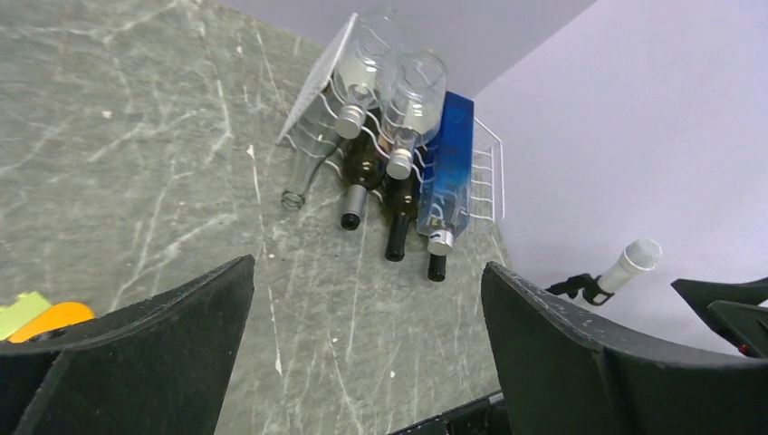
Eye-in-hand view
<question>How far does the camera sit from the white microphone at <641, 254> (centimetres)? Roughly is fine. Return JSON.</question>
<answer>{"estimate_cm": 60}</answer>
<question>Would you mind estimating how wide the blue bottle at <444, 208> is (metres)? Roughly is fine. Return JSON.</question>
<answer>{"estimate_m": 0.07}</answer>
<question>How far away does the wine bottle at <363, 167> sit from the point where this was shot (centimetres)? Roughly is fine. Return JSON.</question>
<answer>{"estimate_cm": 62}</answer>
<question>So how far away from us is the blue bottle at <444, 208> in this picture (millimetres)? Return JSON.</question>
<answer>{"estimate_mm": 570}</answer>
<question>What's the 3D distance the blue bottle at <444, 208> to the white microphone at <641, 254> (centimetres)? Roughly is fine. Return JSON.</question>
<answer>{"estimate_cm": 32}</answer>
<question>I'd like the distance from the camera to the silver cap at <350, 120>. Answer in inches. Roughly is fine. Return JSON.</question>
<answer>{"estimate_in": 19}</answer>
